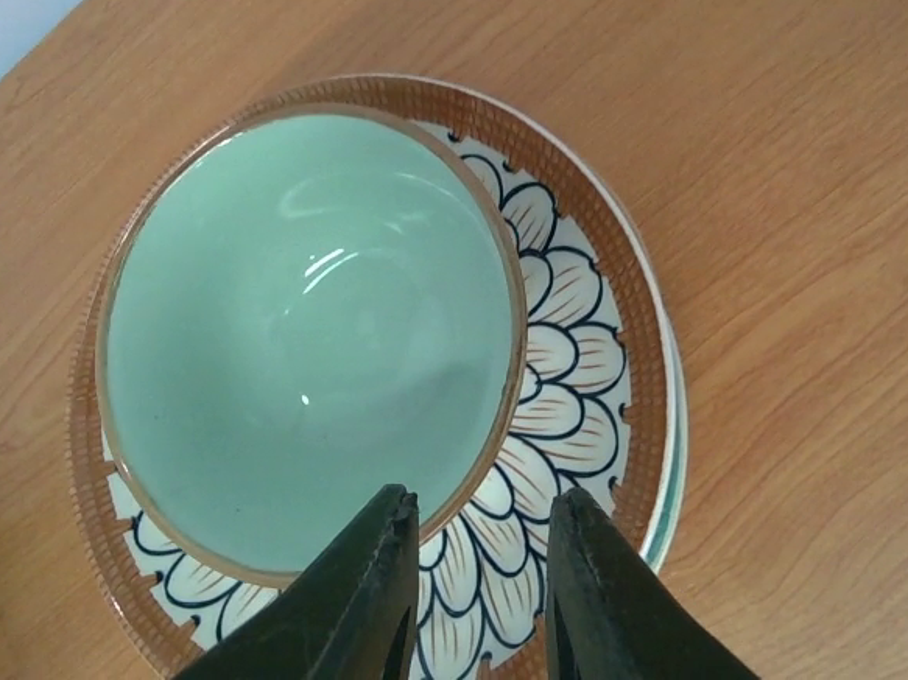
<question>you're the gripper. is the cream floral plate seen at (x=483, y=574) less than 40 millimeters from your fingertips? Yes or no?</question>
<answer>No</answer>
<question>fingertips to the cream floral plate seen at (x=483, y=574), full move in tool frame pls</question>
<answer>Left by 1 millimeter, down by 88 millimeters and forward by 57 millimeters</answer>
